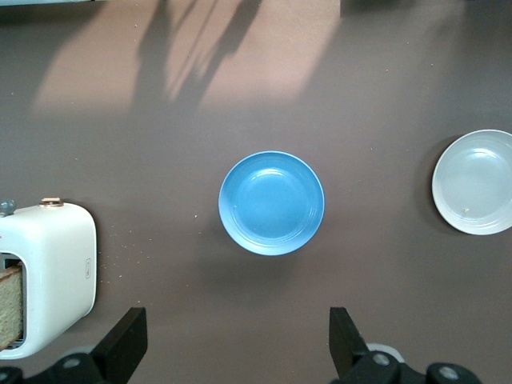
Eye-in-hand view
Prompt: To pick up the blue plate seen at column 270, row 198, how wide is it across in inches?
Response: about 7.8 in

Prompt: Given the white toaster seen at column 50, row 235 and the blue plate seen at column 270, row 198, return the one farther from the camera.
Response: the blue plate

